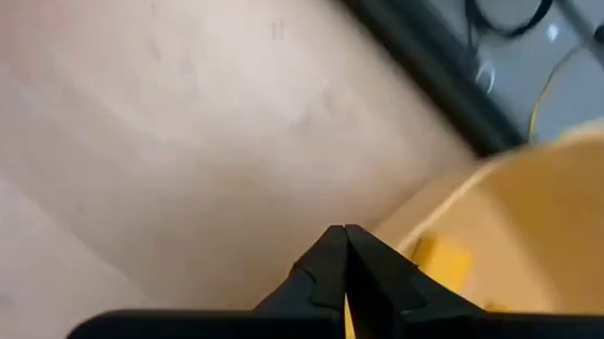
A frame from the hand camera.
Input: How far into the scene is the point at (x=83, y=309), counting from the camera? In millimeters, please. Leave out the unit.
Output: 149
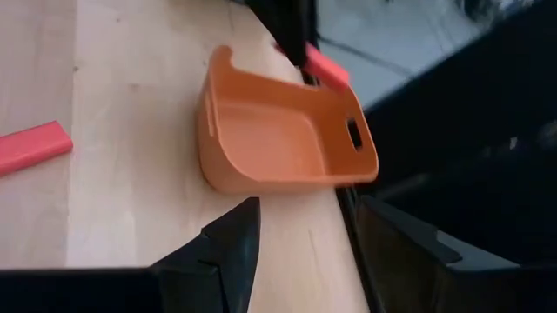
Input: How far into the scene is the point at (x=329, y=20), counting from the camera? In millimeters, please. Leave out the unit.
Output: 2439
